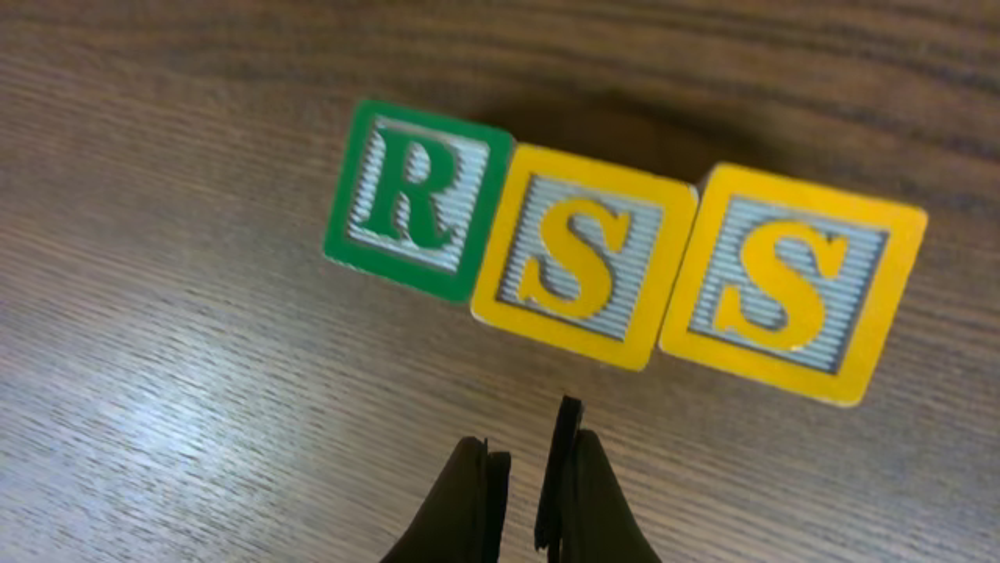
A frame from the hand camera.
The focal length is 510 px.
(1) Could you estimate how far the yellow-faced cube located at (591, 224) is from the camera in centimeters? Return JSON.
Solution: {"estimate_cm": 8}
(2) Any idea how wide the yellow-faced cube located at (591, 224) is in centimeters? Return JSON.
Solution: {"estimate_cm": 3}
